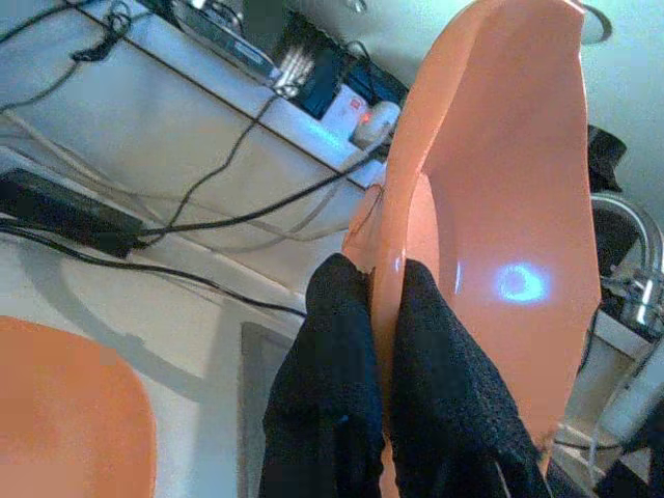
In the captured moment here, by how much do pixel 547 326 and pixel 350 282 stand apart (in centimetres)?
18.7

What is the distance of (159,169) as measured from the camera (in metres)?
0.50

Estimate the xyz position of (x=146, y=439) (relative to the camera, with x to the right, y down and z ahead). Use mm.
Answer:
(-111, 109, 249)

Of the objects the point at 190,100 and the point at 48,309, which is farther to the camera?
the point at 190,100

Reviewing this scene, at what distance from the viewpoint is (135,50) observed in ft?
1.50

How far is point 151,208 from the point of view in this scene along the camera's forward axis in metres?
0.50

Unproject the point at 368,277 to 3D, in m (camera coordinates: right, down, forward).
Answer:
(0.007, 0.004, 0.079)

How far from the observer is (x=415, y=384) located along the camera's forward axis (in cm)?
6.4

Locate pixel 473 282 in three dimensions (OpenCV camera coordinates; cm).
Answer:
(7.6, 1.4, 22.6)

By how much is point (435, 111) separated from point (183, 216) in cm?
47.8

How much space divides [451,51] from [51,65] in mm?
510

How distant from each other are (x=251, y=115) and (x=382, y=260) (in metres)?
0.46

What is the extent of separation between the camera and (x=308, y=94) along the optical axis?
1.840 ft

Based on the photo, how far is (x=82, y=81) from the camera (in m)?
0.46

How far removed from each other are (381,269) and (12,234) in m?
0.44

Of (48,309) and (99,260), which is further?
(99,260)

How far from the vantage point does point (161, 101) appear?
1.570 ft

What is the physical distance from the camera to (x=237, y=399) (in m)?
0.36

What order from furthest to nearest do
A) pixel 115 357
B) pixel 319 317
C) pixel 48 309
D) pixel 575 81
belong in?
1. pixel 48 309
2. pixel 115 357
3. pixel 575 81
4. pixel 319 317

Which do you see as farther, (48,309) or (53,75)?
(53,75)

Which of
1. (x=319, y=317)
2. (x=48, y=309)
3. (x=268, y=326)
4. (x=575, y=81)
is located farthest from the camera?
(x=268, y=326)

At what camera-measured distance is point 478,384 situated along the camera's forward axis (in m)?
0.06

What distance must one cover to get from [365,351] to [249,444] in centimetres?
29.4
